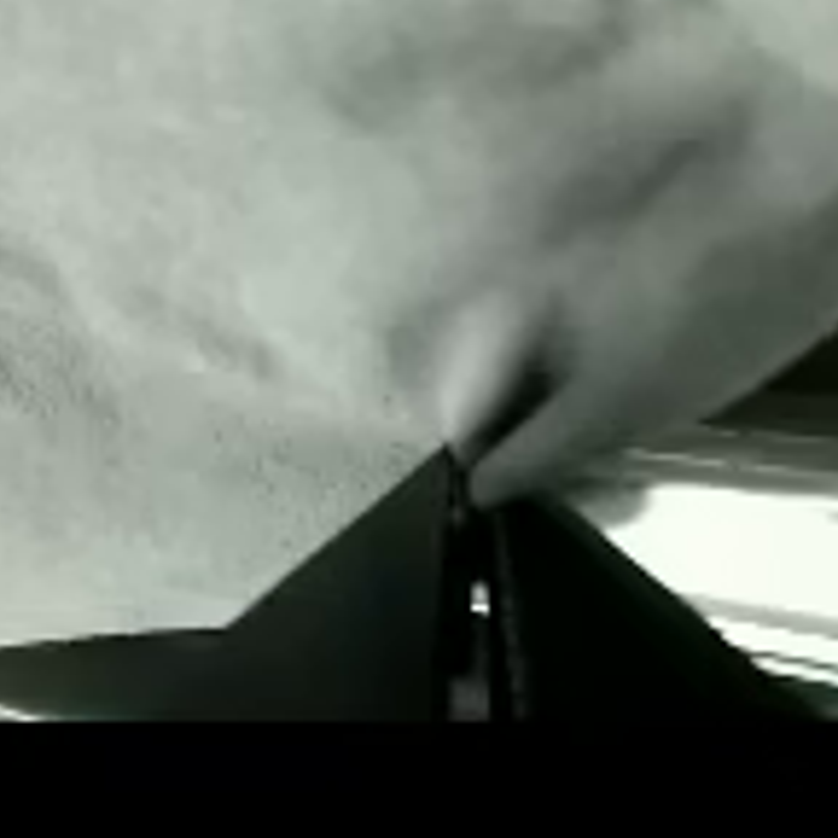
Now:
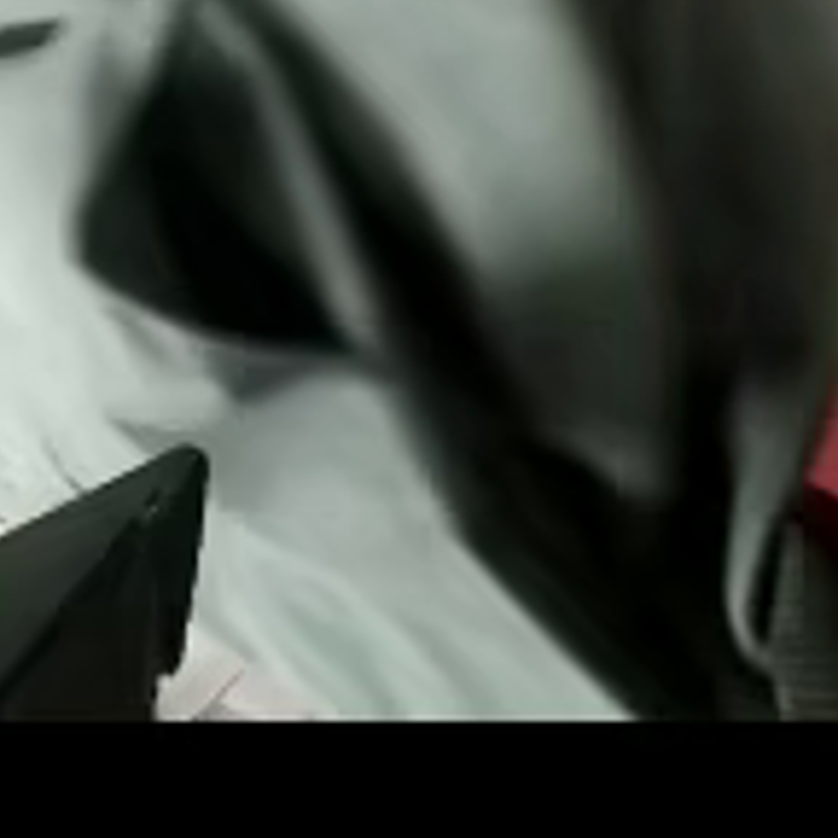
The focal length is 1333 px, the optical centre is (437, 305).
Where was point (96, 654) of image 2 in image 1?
on the gripper
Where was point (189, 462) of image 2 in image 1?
on the gripper
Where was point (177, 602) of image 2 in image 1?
on the gripper
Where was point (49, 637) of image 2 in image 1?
on the gripper
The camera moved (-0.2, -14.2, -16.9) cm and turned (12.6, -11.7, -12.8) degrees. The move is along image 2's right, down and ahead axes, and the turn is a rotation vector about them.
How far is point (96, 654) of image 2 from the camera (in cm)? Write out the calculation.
In image 1: it moves with the camera, so can't triangulate
Estimated depth ≈ 13.1 cm
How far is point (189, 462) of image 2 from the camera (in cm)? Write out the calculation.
In image 1: it moves with the camera, so can't triangulate
Estimated depth ≈ 15.7 cm
